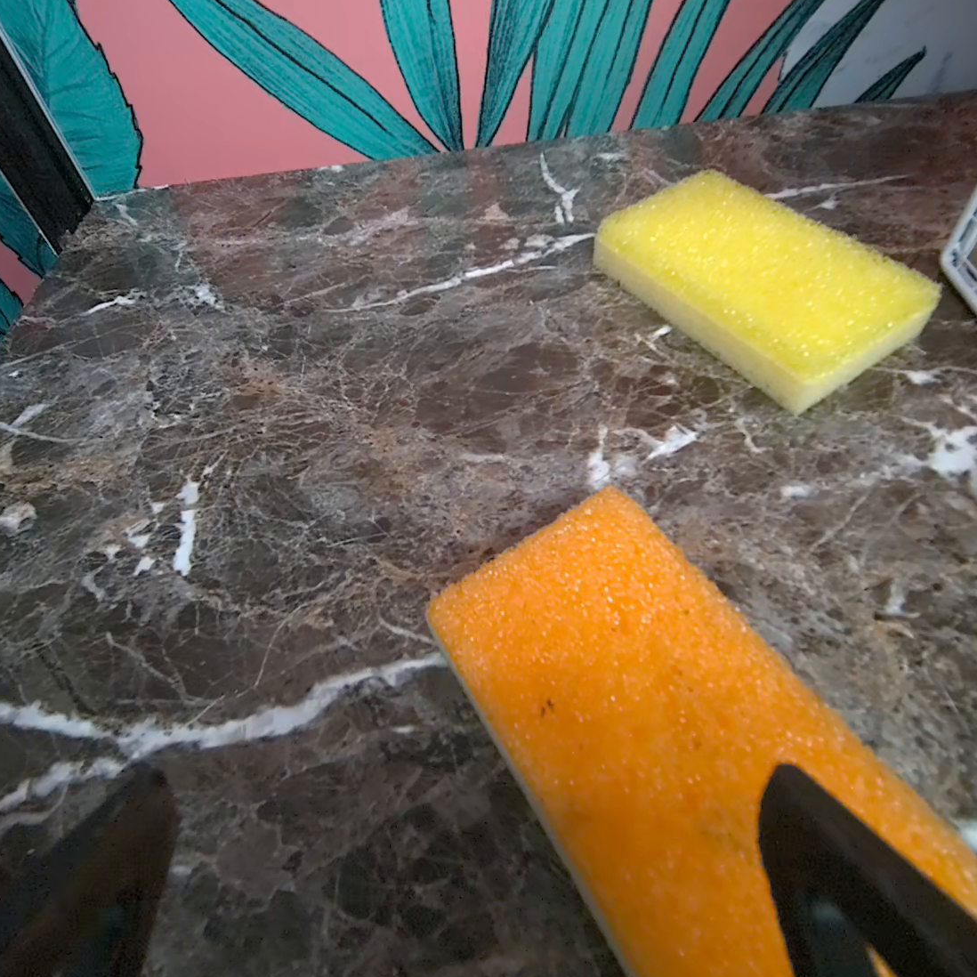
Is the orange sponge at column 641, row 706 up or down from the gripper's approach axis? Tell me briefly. Move down.
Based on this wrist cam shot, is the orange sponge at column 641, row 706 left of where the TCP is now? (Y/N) N
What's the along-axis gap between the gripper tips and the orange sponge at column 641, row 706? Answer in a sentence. In the gripper's forward direction, the gap from the tips to the orange sponge at column 641, row 706 measures 1.6 inches.
